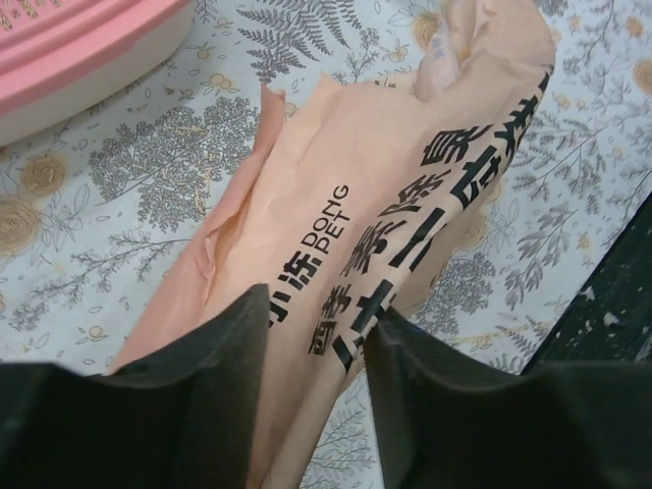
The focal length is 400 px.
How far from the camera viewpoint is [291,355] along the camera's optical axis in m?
0.13

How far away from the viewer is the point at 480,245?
12.48 inches

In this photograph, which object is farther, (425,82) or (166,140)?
(166,140)

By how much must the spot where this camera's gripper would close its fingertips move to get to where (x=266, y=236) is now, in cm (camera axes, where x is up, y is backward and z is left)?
(2.3, -1.2, 1.9)

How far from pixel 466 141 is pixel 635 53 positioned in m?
0.39

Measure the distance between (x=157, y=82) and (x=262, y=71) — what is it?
0.263 ft

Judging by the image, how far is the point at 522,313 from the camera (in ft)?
1.02

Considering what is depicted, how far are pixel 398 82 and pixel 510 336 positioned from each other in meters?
0.22

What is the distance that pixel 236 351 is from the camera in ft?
0.28

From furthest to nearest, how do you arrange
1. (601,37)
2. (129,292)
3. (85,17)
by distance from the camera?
(601,37)
(129,292)
(85,17)

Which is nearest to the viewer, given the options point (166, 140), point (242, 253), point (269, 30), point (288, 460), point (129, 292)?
point (288, 460)

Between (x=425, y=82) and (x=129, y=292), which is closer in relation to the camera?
(x=425, y=82)

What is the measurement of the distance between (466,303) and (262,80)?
0.23m

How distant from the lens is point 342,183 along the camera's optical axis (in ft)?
0.53

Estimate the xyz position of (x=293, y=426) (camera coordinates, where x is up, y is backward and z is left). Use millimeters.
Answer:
(-49, -109, 7)

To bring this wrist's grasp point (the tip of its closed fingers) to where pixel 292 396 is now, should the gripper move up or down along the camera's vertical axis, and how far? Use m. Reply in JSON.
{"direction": "down", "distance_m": 0.027}

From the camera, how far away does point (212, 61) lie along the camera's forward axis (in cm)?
31.0

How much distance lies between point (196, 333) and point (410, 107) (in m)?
0.12

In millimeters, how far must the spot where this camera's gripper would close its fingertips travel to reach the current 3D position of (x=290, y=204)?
41

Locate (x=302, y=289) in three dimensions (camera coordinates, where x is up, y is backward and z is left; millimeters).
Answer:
(-15, -145, 6)

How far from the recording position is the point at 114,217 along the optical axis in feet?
0.91

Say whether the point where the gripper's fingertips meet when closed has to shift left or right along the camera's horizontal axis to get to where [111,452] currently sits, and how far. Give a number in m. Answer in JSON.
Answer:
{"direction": "left", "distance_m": 0.019}

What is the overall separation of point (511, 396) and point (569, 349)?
1.116 ft

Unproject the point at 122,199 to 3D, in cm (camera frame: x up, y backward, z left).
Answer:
(3.4, -27.9, 13.7)

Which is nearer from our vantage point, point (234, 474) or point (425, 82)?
point (234, 474)

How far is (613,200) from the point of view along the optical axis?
0.35 meters

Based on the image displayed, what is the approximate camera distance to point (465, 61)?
162 millimetres
